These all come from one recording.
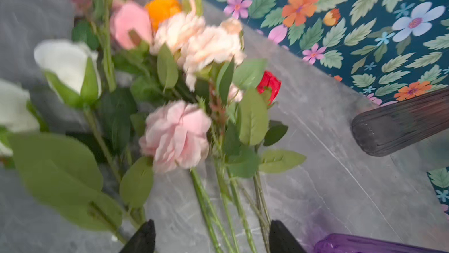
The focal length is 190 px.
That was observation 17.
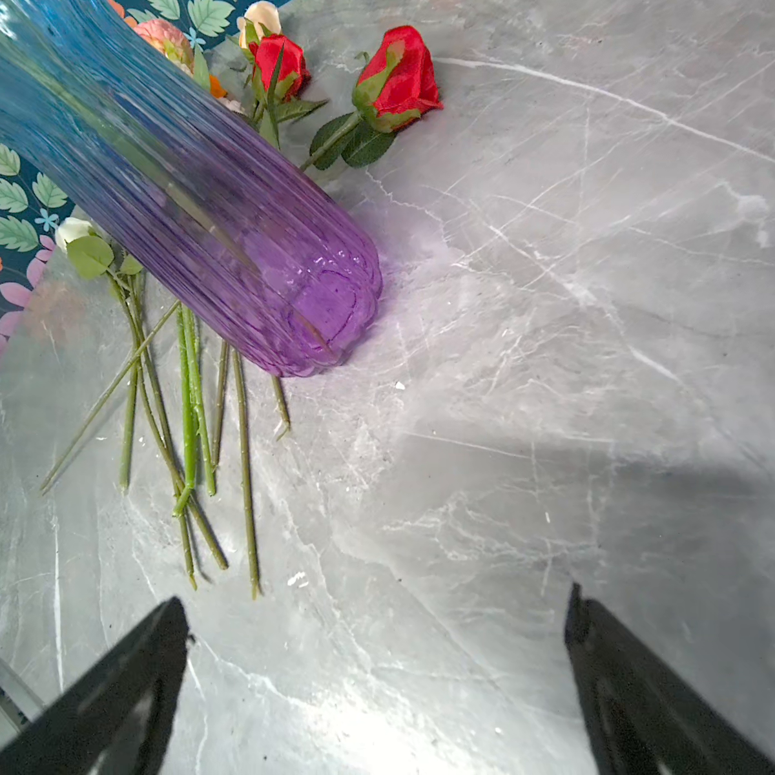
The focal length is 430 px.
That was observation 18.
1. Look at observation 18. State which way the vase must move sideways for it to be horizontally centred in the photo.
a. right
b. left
a
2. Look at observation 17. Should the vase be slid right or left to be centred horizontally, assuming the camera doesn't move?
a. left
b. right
a
